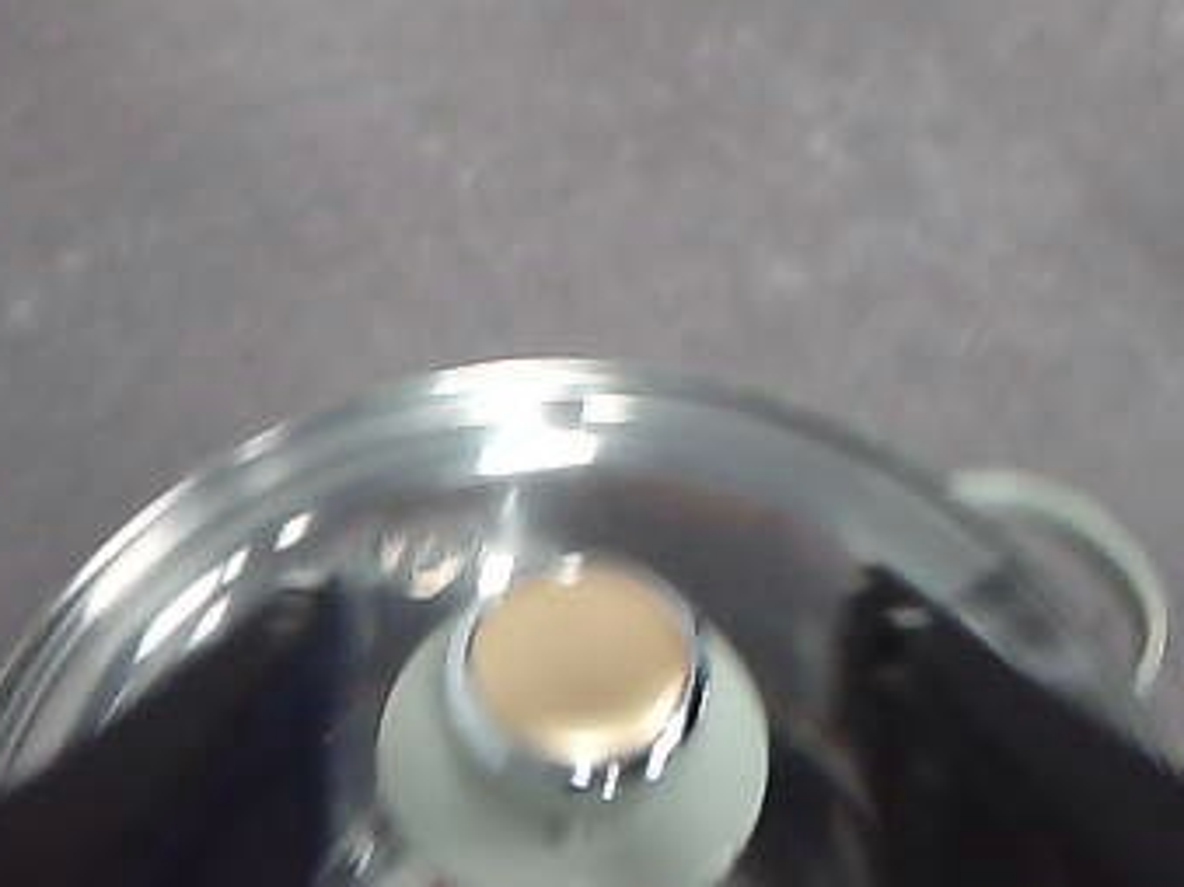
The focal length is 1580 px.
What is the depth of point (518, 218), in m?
0.63
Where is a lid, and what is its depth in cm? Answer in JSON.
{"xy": [504, 445], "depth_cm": 39.5}
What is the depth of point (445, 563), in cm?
39.8
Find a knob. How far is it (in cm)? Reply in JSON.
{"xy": [571, 700], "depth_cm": 26.8}
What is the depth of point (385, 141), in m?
0.66
